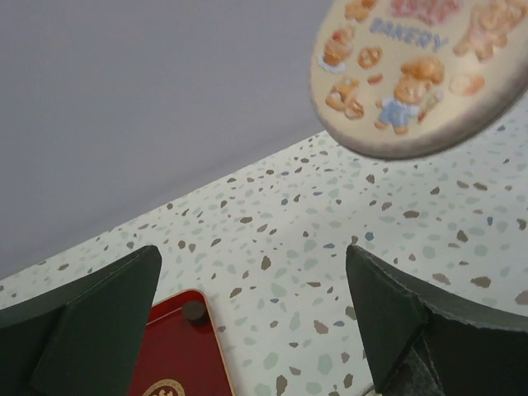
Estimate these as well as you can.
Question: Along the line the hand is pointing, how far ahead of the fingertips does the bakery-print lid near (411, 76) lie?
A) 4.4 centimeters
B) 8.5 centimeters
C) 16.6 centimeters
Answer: B)

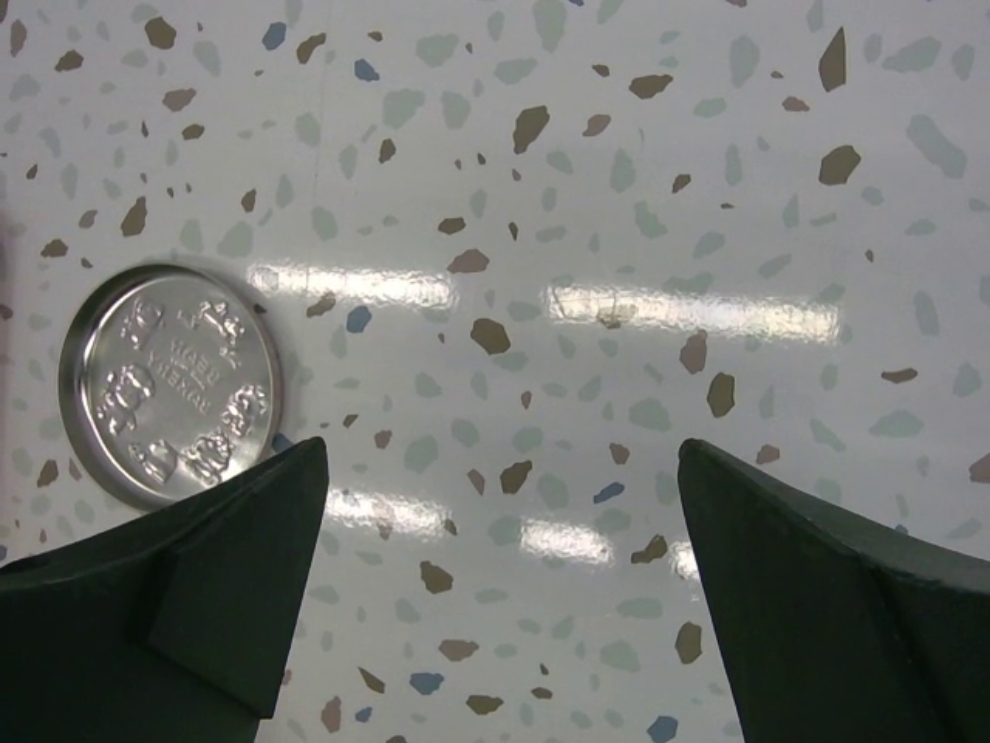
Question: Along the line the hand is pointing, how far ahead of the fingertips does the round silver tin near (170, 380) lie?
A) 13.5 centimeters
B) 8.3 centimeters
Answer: A)

